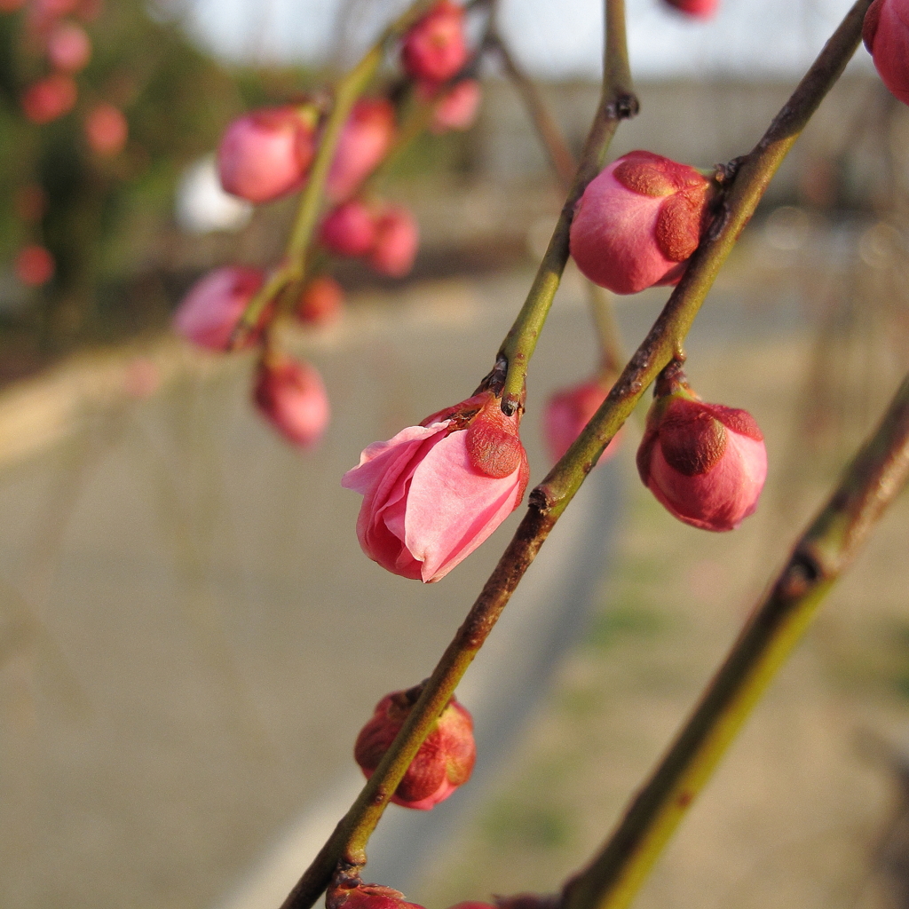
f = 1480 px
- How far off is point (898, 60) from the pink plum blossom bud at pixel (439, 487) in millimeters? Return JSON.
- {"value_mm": 42}
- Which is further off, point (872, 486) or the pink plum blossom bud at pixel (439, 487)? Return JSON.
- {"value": "point (872, 486)"}
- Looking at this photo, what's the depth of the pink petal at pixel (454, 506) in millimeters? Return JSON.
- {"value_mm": 98}
